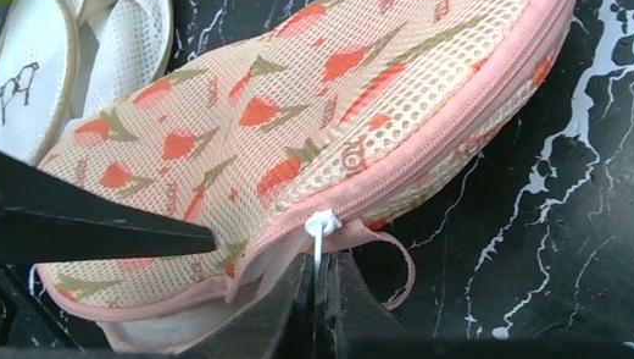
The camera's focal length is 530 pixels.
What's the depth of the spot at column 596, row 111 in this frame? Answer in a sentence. The spot at column 596, row 111 appears at a camera distance of 21.8 cm.
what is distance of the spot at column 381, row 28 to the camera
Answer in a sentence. The distance between the lens and the spot at column 381, row 28 is 21.7 cm.
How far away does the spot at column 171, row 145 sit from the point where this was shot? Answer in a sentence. Along the camera's viewing axis, the spot at column 171, row 145 is 24.8 cm out.
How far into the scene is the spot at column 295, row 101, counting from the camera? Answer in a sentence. From the lens, the spot at column 295, row 101 is about 22.3 cm away.
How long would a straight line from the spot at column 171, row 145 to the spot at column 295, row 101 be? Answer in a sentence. In the real scene, the spot at column 171, row 145 and the spot at column 295, row 101 are separated by 6.5 cm, point to point.
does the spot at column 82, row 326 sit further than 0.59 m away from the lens No.
